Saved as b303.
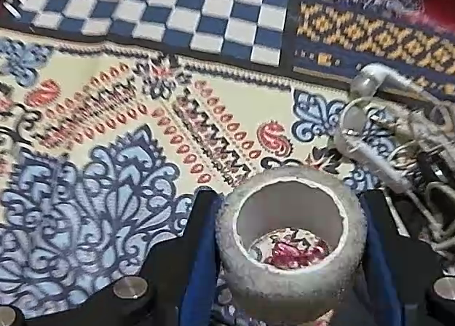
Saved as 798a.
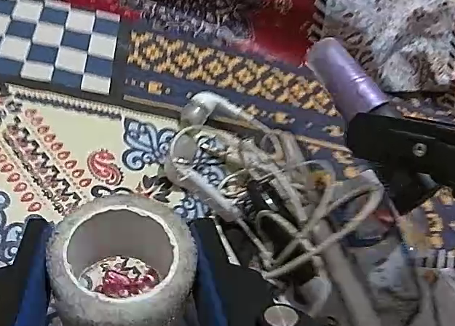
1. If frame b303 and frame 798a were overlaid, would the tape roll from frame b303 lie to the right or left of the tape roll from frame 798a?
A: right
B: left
A: right
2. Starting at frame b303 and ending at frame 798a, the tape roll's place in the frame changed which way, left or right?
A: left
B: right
A: left
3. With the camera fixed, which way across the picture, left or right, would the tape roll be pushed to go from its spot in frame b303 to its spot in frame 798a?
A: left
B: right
A: left
